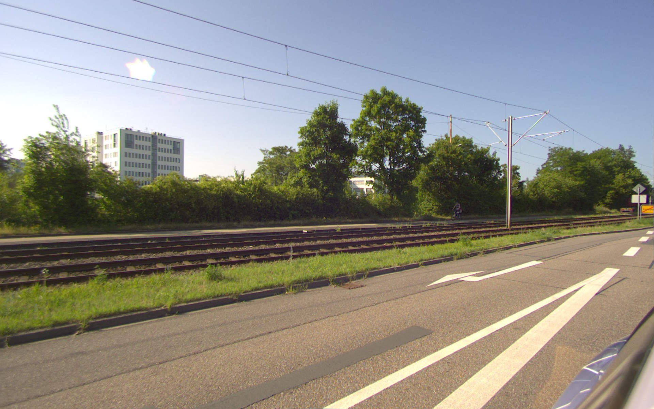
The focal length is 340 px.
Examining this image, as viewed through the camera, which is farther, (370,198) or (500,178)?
(500,178)

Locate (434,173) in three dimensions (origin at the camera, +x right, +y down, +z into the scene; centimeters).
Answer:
(1185, -272, 3578)

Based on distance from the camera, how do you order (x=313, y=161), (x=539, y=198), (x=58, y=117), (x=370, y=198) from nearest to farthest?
(x=58, y=117) → (x=313, y=161) → (x=370, y=198) → (x=539, y=198)

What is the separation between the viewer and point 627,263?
866cm

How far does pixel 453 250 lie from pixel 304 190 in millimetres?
16720

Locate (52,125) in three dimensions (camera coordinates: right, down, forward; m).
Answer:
(-12.97, -3.45, 16.24)

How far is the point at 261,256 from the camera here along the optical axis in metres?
10.6

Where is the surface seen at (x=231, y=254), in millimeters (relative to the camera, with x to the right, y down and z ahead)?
(-2760, 1565, 10246)

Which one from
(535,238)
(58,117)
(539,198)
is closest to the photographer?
(535,238)

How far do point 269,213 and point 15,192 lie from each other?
46.4 feet

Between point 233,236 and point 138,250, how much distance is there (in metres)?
4.83

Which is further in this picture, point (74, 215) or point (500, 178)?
point (500, 178)

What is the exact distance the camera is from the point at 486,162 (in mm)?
40375

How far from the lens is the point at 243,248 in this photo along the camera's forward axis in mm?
11747

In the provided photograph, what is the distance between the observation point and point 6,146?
31588 mm

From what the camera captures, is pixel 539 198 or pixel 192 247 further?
pixel 539 198

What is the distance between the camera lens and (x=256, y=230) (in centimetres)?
1801

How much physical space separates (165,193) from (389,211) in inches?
749

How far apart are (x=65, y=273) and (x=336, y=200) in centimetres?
2108

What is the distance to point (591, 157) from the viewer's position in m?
68.3

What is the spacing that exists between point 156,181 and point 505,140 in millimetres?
22621

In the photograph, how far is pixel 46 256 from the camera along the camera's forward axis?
926cm

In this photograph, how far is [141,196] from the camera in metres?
19.3
